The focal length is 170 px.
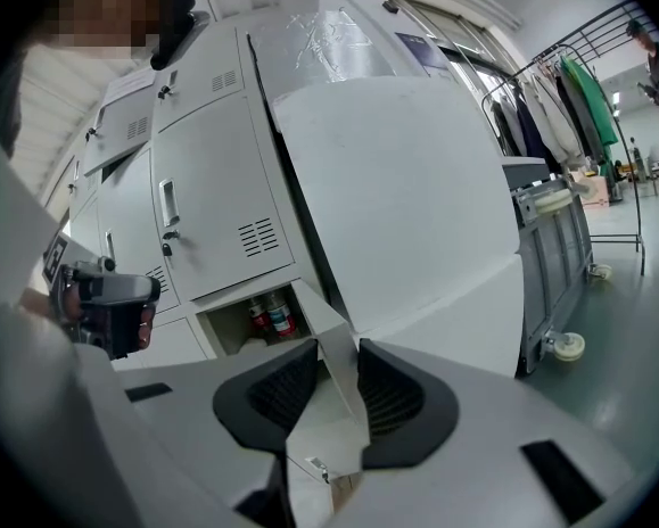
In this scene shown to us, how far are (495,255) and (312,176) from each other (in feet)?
1.529

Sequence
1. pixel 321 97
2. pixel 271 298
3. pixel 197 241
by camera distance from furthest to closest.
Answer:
pixel 271 298, pixel 197 241, pixel 321 97

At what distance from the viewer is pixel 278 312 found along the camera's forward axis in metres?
0.514

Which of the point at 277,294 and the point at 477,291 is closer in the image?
the point at 477,291

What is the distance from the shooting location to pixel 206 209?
307 millimetres

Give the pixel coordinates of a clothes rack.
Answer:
(573, 98)

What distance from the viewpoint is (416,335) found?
312mm

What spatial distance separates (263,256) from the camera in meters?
0.332

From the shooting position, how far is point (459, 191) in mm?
295

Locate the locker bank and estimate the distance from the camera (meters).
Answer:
(209, 224), 0.311 meters

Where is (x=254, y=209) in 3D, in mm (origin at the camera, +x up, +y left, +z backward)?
(107, 152, -321)

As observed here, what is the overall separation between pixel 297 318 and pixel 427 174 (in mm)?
545

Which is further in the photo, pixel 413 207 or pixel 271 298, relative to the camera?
pixel 271 298

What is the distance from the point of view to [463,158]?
0.285m

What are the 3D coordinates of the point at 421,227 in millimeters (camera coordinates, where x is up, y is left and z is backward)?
(71, -179, -300)

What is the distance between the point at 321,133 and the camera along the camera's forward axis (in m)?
0.267

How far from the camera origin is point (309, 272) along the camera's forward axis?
0.347 metres

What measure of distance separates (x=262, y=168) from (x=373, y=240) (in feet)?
0.881

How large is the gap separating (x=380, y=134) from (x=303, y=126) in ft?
0.489

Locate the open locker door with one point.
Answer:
[331, 348]

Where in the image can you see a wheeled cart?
[555,254]
